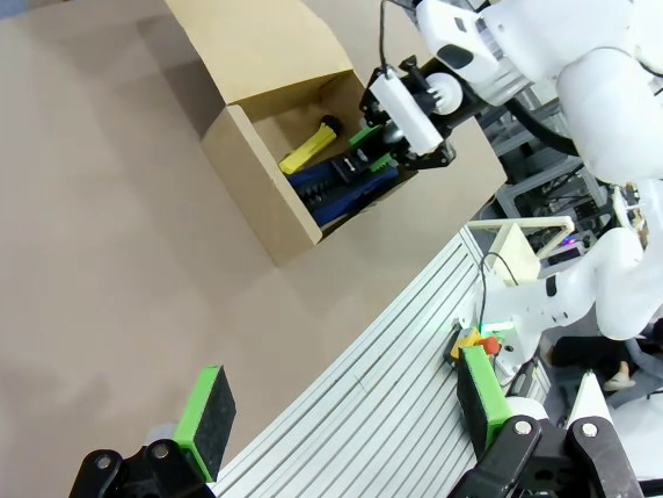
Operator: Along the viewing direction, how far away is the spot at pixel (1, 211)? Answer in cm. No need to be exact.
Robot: 33
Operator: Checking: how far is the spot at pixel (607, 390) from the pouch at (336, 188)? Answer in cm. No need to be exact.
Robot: 251
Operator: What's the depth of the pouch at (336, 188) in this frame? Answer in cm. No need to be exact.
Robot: 49
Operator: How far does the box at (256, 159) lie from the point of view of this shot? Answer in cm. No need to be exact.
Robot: 44
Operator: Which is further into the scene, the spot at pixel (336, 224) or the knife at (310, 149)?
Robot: knife at (310, 149)
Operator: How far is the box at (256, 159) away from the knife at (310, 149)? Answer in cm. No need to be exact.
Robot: 15
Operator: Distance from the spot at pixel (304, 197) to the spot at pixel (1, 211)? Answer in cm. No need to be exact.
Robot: 33
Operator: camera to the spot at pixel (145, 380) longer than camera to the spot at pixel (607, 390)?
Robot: no
